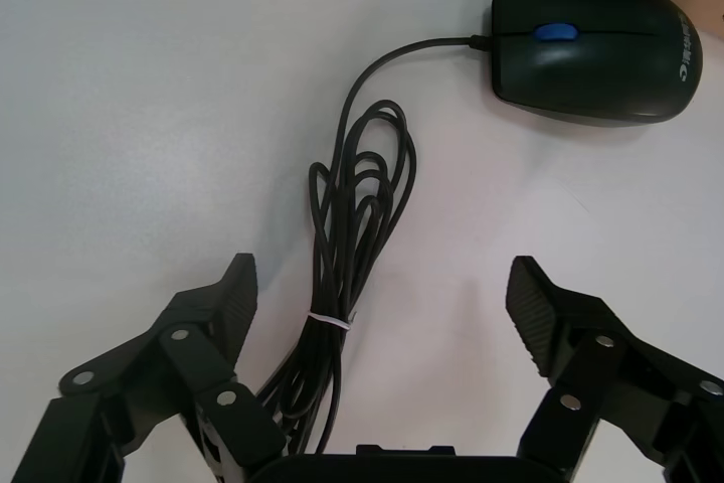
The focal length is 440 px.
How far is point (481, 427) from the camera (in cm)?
18.3
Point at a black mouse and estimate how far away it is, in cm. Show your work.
Location: (588, 56)
Edge pixels: (492, 61), (702, 61)
Apparent span = 702 - 492 = 210 px
Physical span ≈ 8.9 cm
Depth = focal length * physical span / apparent span = 440 * 8.9 / 210 = 18.6 cm
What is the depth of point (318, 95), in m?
0.173
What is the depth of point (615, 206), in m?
0.201
